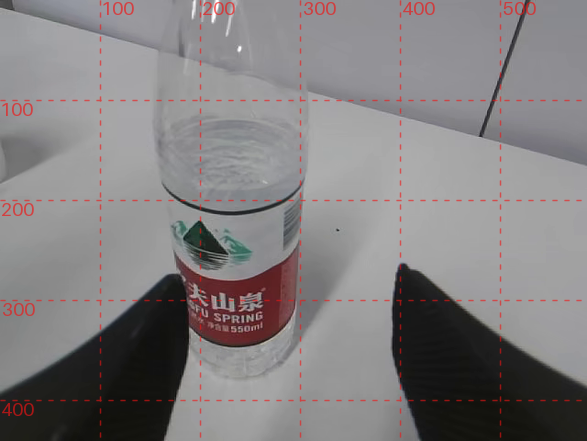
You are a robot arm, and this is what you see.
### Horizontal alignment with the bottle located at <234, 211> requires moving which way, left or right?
left

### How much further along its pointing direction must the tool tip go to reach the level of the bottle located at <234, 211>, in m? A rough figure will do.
roughly 0.06 metres

